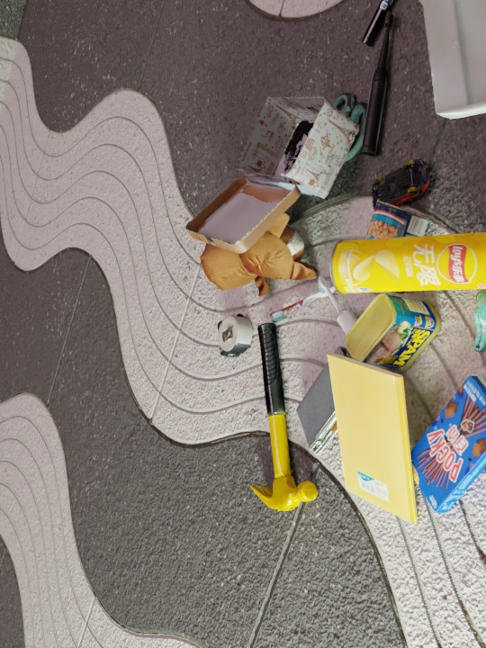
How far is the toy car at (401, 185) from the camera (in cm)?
114.2
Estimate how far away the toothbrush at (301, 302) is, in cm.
128.6
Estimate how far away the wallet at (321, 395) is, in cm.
119.2
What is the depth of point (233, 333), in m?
1.395
